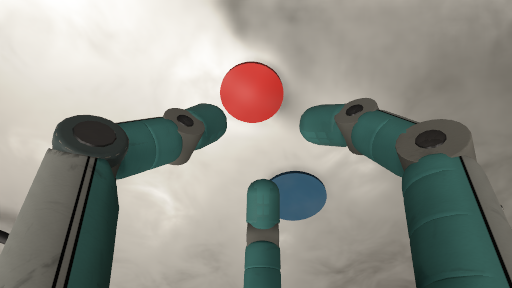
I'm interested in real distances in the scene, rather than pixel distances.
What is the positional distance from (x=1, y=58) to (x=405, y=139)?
303 millimetres

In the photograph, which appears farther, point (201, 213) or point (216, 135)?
point (201, 213)

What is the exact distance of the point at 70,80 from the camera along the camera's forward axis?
0.777 feet

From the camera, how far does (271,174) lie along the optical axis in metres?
0.285

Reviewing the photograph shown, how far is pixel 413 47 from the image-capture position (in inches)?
8.35

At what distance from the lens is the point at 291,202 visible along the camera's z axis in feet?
0.986

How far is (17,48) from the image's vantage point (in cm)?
22.3

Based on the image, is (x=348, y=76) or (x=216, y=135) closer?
(x=216, y=135)

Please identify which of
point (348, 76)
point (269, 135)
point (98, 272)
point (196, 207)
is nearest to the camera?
point (98, 272)

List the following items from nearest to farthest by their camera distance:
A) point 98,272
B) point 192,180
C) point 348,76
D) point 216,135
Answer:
point 98,272, point 216,135, point 348,76, point 192,180

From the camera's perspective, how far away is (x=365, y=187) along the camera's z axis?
0.953ft

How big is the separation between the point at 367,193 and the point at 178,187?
0.671 feet

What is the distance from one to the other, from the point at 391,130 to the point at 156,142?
91 mm

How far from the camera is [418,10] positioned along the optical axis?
198 mm

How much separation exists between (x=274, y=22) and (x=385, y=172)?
0.183m

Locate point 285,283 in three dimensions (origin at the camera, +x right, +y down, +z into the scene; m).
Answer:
(0.042, 0.200, 0.393)

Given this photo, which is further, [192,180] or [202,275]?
[202,275]

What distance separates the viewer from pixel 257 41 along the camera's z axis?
214 mm

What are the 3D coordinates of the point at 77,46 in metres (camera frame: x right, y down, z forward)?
(-0.144, -0.078, 0.221)

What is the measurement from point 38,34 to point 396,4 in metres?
0.273

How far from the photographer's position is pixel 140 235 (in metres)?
0.347

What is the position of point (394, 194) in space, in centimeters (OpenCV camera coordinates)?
(14.8, 5.4, 29.4)

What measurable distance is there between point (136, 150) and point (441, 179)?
99mm
